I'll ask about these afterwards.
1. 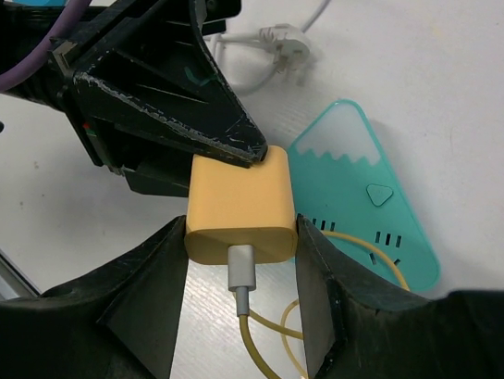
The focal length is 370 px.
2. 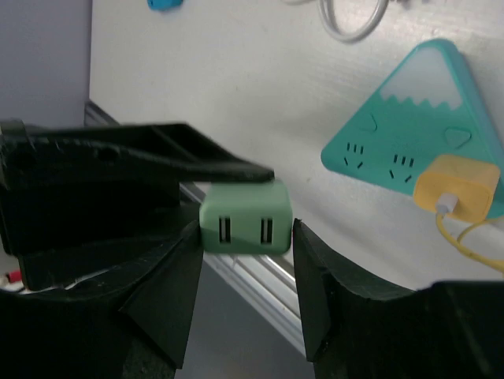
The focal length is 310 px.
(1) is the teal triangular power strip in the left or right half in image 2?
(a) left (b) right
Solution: b
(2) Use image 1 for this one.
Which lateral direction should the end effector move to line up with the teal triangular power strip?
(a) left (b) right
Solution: b
